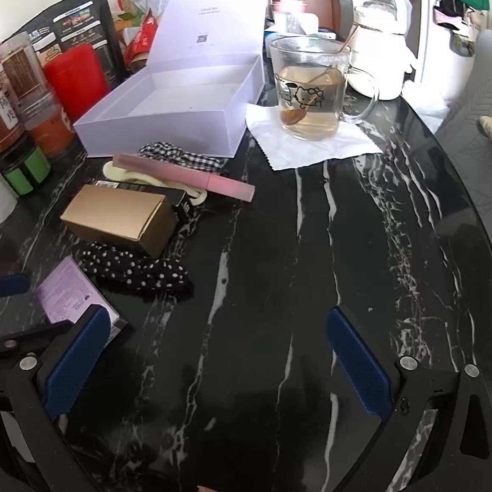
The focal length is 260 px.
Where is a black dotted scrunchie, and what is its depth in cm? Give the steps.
Location: (139, 271)
Edges: (130, 288), (138, 252)
Size in the image = √((138 − 130)² + (288 − 252)²) = 37 px
True size ≈ 2.7 cm
Distance from the camera = focal length × true size / size in the image = 260 × 2.7 / 37 = 19.0 cm
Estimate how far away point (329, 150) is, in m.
0.26
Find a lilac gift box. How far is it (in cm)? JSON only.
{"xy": [203, 71], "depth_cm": 40.7}
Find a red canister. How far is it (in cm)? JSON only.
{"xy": [73, 73], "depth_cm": 32.8}
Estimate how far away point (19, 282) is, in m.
0.18
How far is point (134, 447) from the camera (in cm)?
12.0
